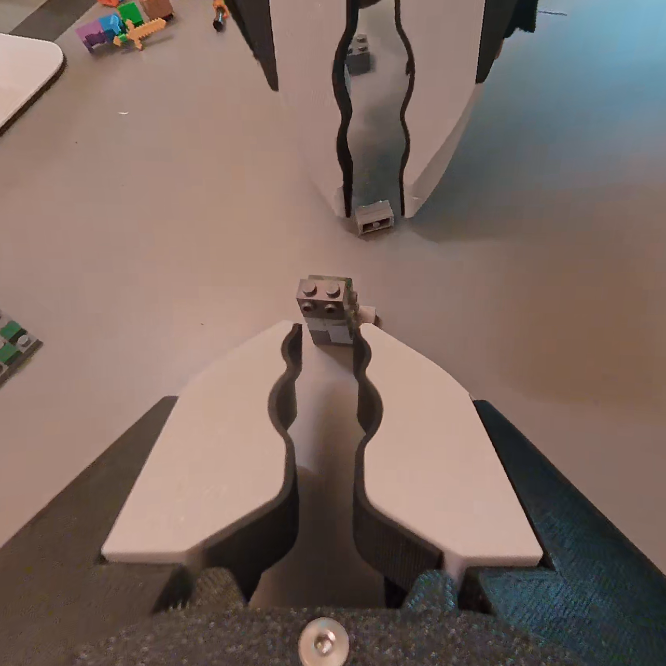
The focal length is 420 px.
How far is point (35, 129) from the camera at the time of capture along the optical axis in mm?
266

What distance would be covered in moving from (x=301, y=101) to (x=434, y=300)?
0.299 feet

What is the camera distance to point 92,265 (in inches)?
8.20

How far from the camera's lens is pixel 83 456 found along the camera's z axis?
0.16 m

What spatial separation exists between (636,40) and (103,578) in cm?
32.0

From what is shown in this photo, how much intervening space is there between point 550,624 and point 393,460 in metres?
0.03

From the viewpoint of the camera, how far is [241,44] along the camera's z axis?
0.28 meters

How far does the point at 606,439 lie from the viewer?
0.14m

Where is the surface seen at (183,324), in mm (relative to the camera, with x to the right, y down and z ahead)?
(-66, -2, 185)

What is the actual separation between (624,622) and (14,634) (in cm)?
7.9

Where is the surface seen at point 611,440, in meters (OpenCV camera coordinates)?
(0.094, 0.038, 0.140)

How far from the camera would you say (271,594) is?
0.13m

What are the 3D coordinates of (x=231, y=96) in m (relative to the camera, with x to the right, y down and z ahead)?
(-0.060, -0.137, 0.256)

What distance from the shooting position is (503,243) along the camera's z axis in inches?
7.22

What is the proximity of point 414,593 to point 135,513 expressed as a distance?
45mm

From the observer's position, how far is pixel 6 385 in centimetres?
18.1

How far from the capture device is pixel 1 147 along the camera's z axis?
26.2cm
